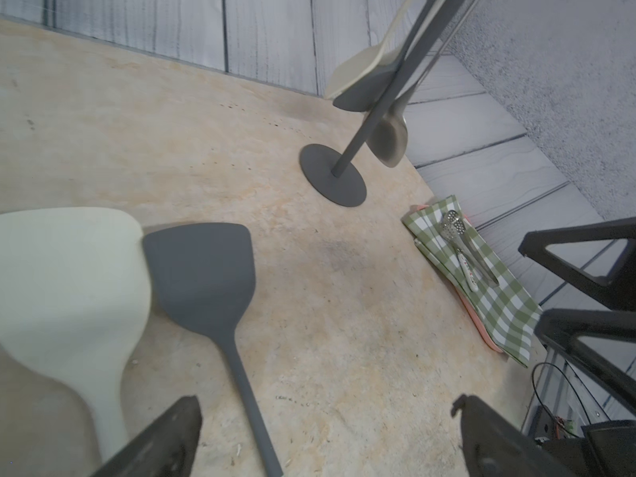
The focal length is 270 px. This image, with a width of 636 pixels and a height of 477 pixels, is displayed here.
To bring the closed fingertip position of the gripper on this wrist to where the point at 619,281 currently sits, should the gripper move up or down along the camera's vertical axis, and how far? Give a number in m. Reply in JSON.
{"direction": "up", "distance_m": 0.028}

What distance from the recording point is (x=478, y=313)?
456 mm

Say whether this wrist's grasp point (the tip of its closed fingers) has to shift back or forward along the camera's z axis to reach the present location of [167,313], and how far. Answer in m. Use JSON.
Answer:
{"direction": "forward", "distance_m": 0.123}

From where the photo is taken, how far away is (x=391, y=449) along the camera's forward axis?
266mm

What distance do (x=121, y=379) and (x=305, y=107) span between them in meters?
0.521

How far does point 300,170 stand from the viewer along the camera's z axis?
1.445 feet

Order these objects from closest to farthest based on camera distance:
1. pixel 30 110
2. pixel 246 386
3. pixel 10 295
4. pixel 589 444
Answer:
pixel 10 295 → pixel 246 386 → pixel 30 110 → pixel 589 444

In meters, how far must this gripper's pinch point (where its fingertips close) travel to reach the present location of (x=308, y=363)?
0.191

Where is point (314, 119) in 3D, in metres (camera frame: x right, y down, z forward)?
(-0.007, -0.227, 0.557)

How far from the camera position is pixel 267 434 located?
0.700 feet

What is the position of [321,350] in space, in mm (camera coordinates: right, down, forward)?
(4, 115, 286)

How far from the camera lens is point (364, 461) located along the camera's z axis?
24.6 centimetres

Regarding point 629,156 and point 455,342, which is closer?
point 455,342

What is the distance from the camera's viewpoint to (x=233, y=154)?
0.379 meters

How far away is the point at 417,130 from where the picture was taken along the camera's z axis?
723 millimetres

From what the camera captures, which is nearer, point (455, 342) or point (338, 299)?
point (338, 299)

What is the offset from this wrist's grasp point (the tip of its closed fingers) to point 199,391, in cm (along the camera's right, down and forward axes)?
(-9.8, 6.2, 12.0)

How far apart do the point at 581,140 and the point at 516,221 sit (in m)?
0.173

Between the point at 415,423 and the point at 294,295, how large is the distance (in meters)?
0.196

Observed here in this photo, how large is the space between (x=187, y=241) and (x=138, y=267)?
0.042 m

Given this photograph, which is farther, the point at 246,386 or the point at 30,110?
the point at 30,110

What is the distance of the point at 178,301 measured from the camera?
0.728 ft

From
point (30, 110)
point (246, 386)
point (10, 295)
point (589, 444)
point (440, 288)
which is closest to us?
point (10, 295)

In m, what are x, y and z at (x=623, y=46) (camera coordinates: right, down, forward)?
(0.518, -0.306, 0.462)

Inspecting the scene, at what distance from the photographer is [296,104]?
21.73 inches

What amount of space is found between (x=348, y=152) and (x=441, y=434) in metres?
0.390

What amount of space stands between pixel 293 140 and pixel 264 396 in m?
0.380
